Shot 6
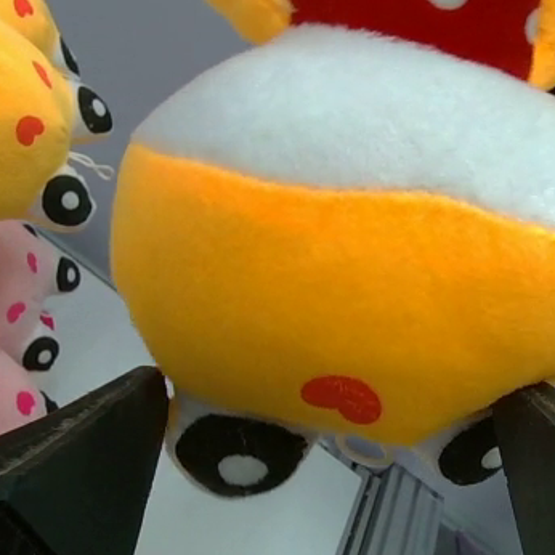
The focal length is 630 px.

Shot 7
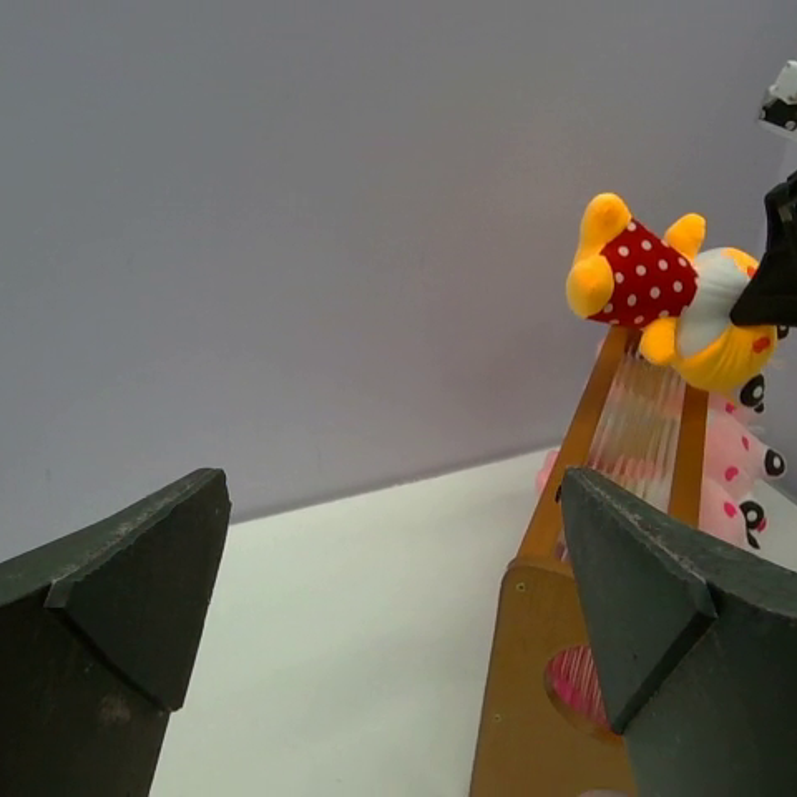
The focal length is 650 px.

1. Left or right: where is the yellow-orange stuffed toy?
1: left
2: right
2
